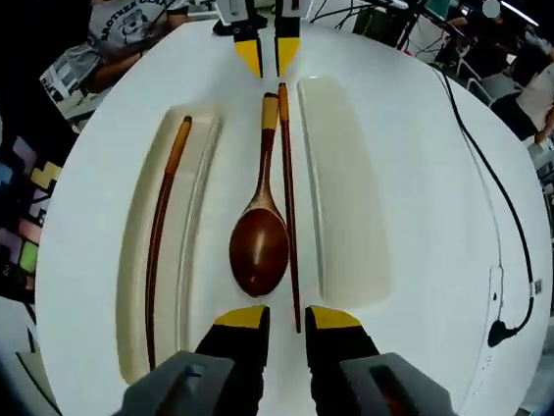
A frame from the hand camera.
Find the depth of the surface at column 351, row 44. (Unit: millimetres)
267 mm
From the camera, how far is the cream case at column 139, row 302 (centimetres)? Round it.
12 cm
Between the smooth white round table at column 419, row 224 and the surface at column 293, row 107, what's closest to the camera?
the smooth white round table at column 419, row 224
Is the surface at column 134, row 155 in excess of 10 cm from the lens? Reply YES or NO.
YES
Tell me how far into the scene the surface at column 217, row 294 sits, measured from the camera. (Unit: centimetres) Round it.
13 cm
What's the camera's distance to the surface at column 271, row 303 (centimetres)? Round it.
13 cm
